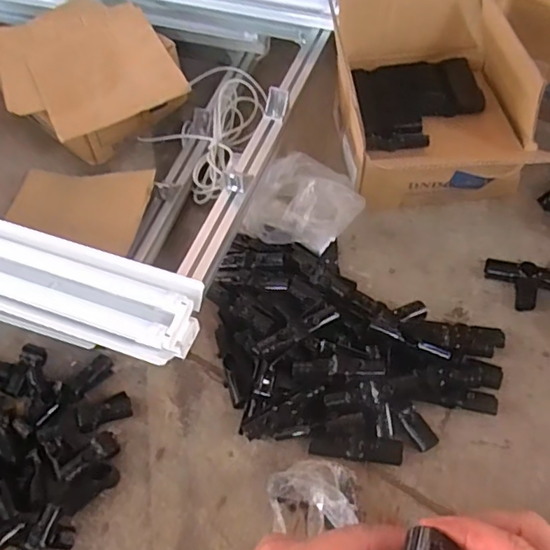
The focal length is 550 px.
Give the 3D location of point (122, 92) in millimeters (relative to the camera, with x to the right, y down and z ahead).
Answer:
(-295, -355, 1072)

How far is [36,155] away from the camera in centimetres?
114.5

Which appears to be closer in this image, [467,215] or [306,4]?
[467,215]

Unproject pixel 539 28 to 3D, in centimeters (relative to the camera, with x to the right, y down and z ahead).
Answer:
(52.0, -48.6, 108.9)

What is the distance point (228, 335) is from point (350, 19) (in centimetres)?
66.8

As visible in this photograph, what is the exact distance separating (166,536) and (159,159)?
0.751 m

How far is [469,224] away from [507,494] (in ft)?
1.564

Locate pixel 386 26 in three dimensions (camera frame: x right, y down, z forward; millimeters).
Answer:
(221, -492, 1094)

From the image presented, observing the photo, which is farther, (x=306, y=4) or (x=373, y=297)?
(x=306, y=4)

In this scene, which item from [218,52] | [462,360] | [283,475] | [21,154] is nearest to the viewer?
[283,475]

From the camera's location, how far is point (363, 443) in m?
0.772

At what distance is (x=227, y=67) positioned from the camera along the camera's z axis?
1.276m

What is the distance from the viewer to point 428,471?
76.7 centimetres

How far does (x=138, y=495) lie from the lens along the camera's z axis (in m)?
0.767

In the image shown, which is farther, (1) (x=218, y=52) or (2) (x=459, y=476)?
(1) (x=218, y=52)

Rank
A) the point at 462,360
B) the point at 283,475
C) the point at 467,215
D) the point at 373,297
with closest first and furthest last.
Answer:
the point at 283,475
the point at 462,360
the point at 373,297
the point at 467,215

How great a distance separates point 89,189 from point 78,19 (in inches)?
17.73

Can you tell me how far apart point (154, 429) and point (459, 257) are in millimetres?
589

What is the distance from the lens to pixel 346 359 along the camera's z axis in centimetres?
79.3

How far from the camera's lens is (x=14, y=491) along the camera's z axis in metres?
0.738

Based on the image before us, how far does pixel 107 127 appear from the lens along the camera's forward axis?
1.086 meters

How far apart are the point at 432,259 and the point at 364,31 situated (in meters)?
0.479

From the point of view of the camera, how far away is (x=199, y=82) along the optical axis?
1.259m
